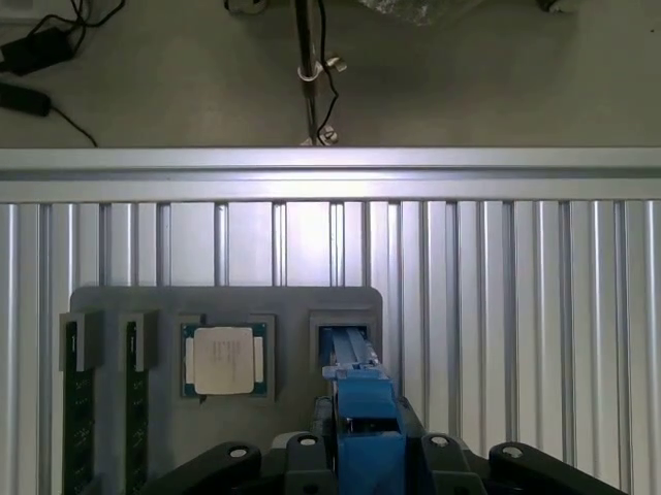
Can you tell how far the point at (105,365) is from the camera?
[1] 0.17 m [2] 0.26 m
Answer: 2
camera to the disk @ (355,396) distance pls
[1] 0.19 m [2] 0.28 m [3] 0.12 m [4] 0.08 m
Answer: 3
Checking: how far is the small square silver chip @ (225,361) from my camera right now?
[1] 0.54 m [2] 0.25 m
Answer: 2
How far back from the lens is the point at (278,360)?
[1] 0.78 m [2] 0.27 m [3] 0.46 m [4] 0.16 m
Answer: 2
